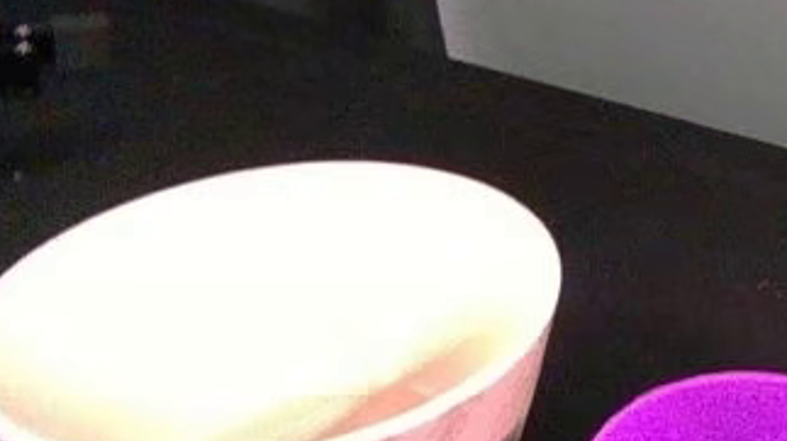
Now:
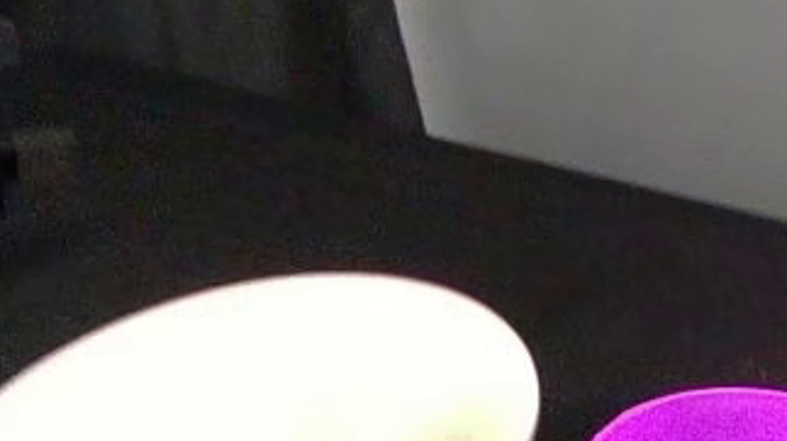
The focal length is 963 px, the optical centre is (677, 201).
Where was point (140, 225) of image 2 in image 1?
[167, 129]
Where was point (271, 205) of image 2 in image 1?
[296, 117]
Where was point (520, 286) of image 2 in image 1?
[539, 202]
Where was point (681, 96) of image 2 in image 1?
[704, 38]
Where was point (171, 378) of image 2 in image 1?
[201, 254]
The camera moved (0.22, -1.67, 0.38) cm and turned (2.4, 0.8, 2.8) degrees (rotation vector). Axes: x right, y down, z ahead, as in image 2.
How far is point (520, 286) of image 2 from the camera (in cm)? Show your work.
Match in image 1: (539, 202)
Lens distortion: small
Corrected for the turn = (539, 202) rotated by (-2.4, -0.8, -2.8) degrees = (526, 249)
Shift in y = 249 − 286 = -37 px
Pixels from centre = 249 − 201 = 48 px
Depth = (focal length × move down − pixels from centre × move ahead) / shift = (963 × (-1.67) − 48 × 0.38) / (-37) = (-1608.21 − 18.24) / (-37) = -1626.45 / (-37) = 44.0 cm
